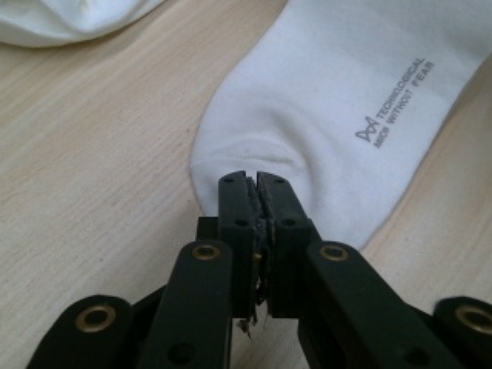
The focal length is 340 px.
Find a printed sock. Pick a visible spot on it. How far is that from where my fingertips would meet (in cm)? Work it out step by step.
Where the fingertips would meet: pixel (251, 206), depth ≈ 11.4 cm
Printed sock: pixel (349, 100), depth ≈ 13.7 cm
Ahead = object depth - fingertip depth = 13.7 - 11.4 = 2.3 cm
Right of the fingertips ≈ 4.3 cm
Down from the fingertips ≈ -4.2 cm
Distance = √(ahead² + right² + down²) = √(2.3² + 4.3² + (-4.2)²) = 6.4 cm
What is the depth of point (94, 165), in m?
0.121
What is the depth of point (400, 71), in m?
0.145
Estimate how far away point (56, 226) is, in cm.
11.1
